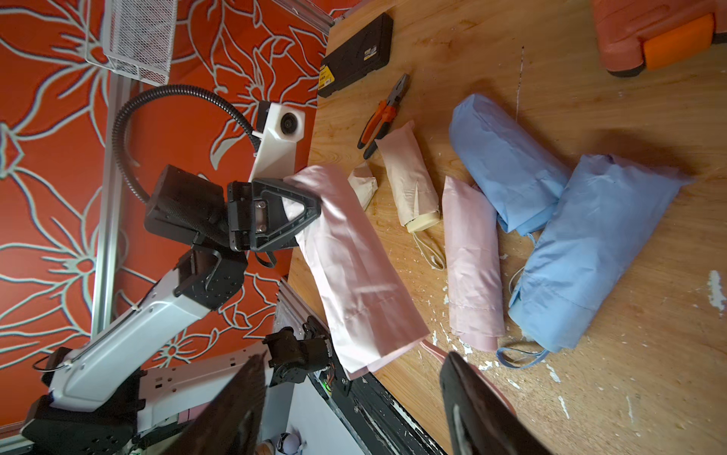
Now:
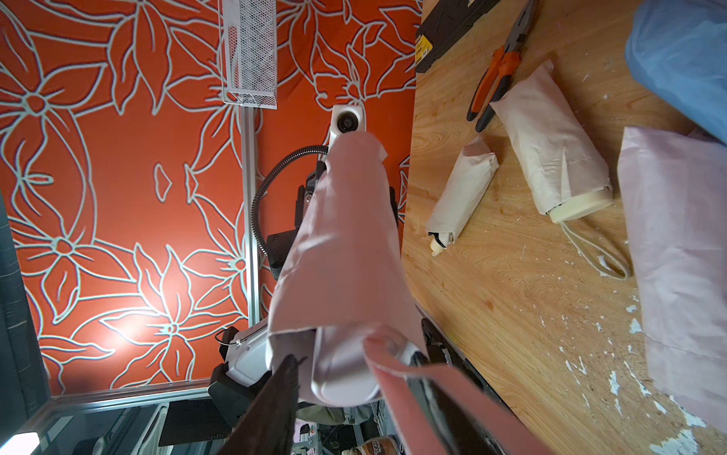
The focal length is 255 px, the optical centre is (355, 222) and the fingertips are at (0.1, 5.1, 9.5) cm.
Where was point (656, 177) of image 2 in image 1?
[457, 207]
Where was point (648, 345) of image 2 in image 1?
[450, 308]
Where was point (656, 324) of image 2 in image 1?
[453, 293]
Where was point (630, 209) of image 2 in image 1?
[446, 226]
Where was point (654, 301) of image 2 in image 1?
[453, 280]
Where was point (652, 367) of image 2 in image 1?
[451, 320]
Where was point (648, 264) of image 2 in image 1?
[452, 258]
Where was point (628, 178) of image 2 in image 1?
[446, 206]
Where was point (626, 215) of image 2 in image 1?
[444, 229]
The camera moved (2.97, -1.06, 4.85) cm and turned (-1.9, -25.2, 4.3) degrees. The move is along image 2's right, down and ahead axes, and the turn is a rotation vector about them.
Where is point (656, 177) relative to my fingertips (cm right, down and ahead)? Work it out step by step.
Same point in image 1: (457, 207)
Lens distortion: small
Without the rotation = (457, 207) rotated by (1.9, 25.2, -4.3) degrees = (627, 176)
Shift in x = 627 - 656 = -29 px
Pixels from centre = 627 - 355 = 272 px
Depth = (focal length × move right - pixels from centre × move ahead) / shift = (255 × 2.97 - 272 × 4.85) / (-29) = (757.35 - 1319.2) / (-29) = -561.85 / (-29) = 19.4 cm
Right of the camera ≈ 22.9 cm
Down from the camera ≈ -3.1 cm
From the fingertips = (right, down, depth) - fingertips = (22.9, -3.1, 19.4) - (0.1, 5.1, 9.5) = (22.8, -8.2, 9.9) cm
Between the fingers? no
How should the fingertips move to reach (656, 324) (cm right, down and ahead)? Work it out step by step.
Same point in image 1: (453, 293)
Lens distortion: small
Without the rotation = (453, 293) rotated by (1.9, 25.2, -4.3) degrees = (626, 292)
Shift in y = 292 - 324 = -32 px
Pixels from centre = 292 - 222 = 70 px
Depth = (focal length × move down - pixels from centre × move ahead) / shift = (255 × (-1.06) - 70 × 4.85) / (-32) = (-270.3 - 339.5) / (-32) = -609.8 / (-32) = 19.1 cm
Right of the camera ≈ 22.6 cm
Down from the camera ≈ 7.2 cm
From the fingertips = (right, down, depth) - fingertips = (22.6, 7.2, 19.1) - (0.1, 5.1, 9.5) = (22.5, 2.1, 9.6) cm
Between the fingers? no
